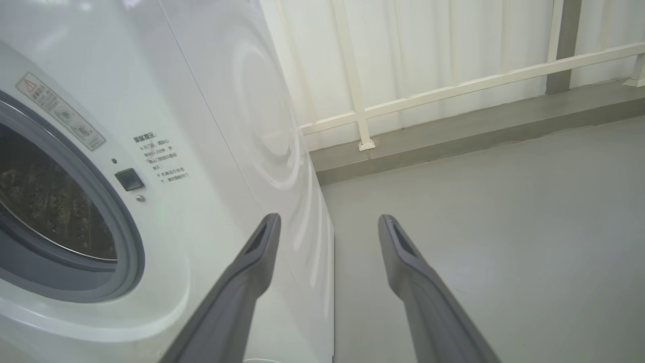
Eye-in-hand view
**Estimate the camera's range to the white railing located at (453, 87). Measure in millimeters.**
I'd say 881 mm.

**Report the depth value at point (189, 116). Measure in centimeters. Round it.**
Roughly 20 cm.

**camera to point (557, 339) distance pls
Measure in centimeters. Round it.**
About 37 cm.

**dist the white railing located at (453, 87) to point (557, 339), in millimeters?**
Somewhere around 785 mm.

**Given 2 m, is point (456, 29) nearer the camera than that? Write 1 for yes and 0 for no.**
1

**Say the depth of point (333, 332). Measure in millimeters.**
Roughly 479 mm.

